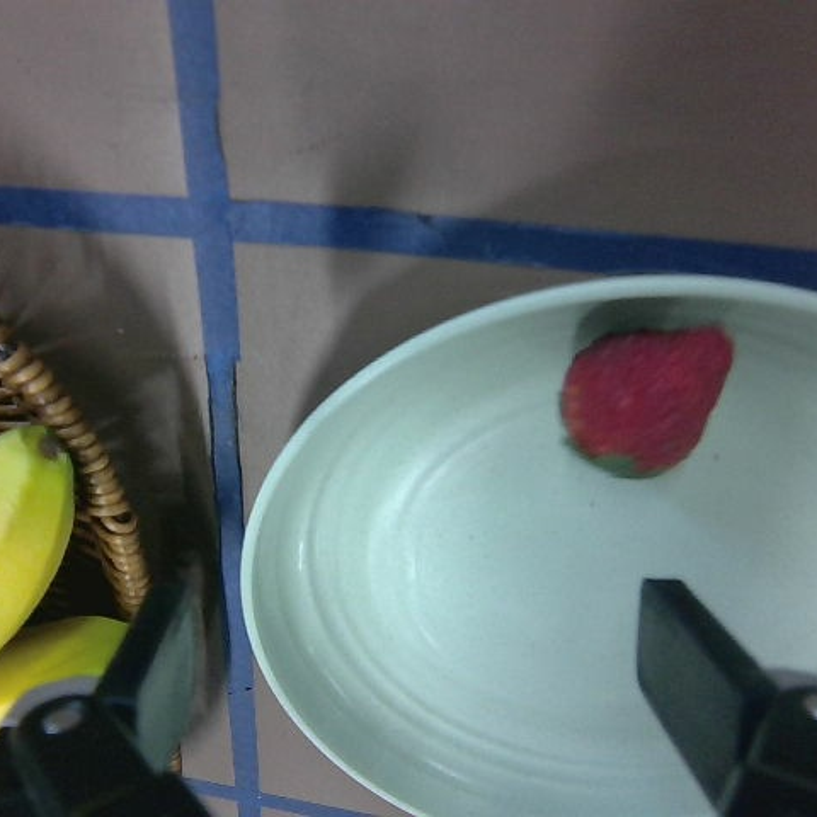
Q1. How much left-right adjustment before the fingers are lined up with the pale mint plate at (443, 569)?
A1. Right: 0.4 inches.

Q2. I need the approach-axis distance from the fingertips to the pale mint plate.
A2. Roughly 2.2 inches.

